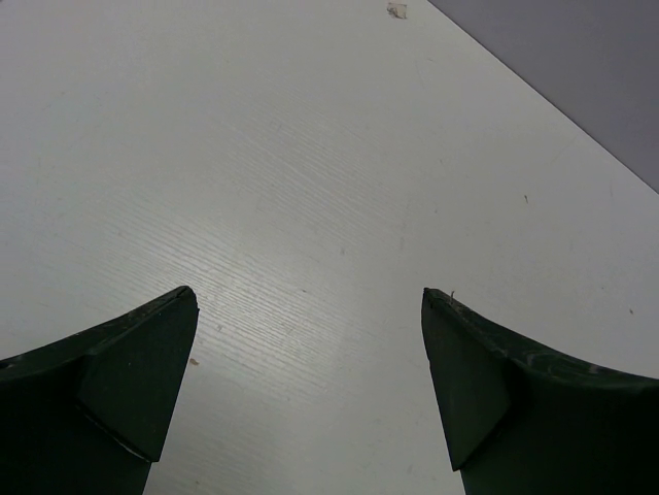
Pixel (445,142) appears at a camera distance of forty-four centimetres.
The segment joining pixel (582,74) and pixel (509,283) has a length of twenty-nine centimetres.
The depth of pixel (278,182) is thirty-five centimetres.
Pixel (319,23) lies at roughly forty-one centimetres from the camera.
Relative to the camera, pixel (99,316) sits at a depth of twenty-seven centimetres.
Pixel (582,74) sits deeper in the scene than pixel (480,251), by seven centimetres.
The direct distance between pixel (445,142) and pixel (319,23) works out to eighteen centimetres.
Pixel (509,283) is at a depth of forty-three centimetres.
